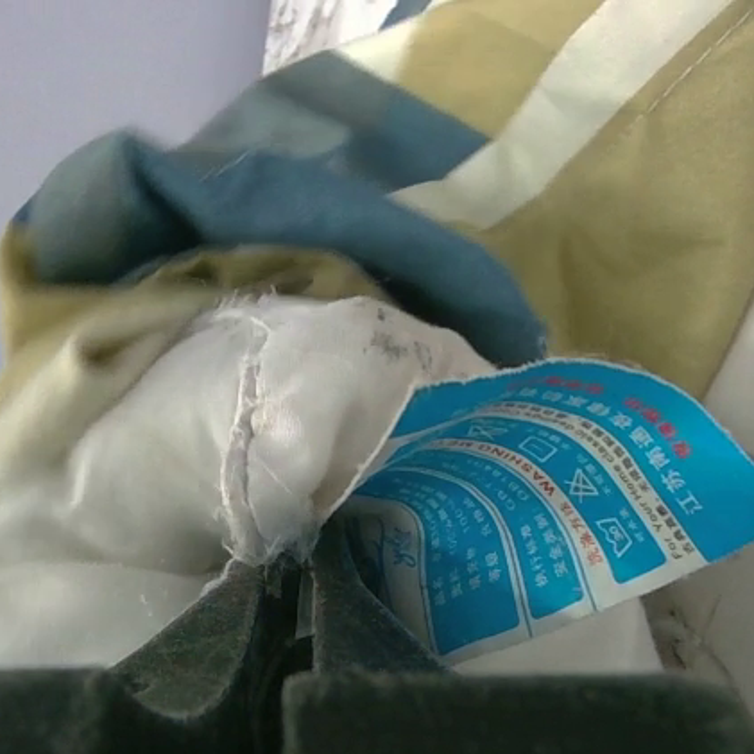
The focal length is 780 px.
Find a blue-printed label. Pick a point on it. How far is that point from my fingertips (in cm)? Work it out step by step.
Where the fingertips would meet: pixel (305, 533), depth ≈ 14.9 cm
Blue-printed label: pixel (563, 488), depth ≈ 11.3 cm
Forward = object depth − fingertip depth = 11.3 − 14.9 = -3.6 cm
Right of the fingertips ≈ 3.9 cm
Down from the fingertips ≈ -1.1 cm
Distance = √(forward² + right² + down²) = √((-3.6)² + 3.9² + (-1.1)²) = 5.4 cm
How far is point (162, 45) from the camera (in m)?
0.583
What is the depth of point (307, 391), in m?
0.122
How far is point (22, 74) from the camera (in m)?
0.561
